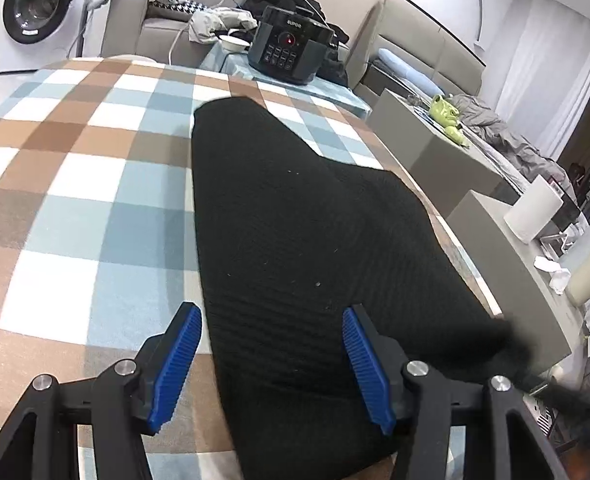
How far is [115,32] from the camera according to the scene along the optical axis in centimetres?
112.8

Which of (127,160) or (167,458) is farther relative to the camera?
(127,160)

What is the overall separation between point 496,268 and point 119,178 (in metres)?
0.614

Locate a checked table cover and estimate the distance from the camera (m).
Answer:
(50, 198), 0.208 m

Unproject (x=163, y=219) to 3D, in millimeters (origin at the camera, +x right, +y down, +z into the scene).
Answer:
(-121, -19, 258)

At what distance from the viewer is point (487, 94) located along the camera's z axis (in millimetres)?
3180

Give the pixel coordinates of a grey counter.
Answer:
(498, 237)

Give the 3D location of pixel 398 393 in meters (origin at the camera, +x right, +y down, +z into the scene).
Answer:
(0.030, 0.043, 0.073)

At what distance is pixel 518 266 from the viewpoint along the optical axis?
1.423 ft

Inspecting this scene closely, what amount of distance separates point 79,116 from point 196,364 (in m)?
0.347

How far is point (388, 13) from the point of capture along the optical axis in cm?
243.9

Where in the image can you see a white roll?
[532,213]

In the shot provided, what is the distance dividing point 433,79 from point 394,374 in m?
3.936

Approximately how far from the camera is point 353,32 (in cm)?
261.6

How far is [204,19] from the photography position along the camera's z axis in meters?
1.249

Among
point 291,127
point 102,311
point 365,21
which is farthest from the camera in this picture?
point 365,21

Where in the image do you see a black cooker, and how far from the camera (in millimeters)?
[289, 52], 950 millimeters

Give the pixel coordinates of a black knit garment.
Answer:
(304, 237)

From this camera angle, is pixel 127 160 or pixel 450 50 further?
pixel 450 50

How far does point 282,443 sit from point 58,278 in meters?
0.195

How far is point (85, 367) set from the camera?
0.476ft

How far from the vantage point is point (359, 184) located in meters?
0.412

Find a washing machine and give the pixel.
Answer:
[41, 3]
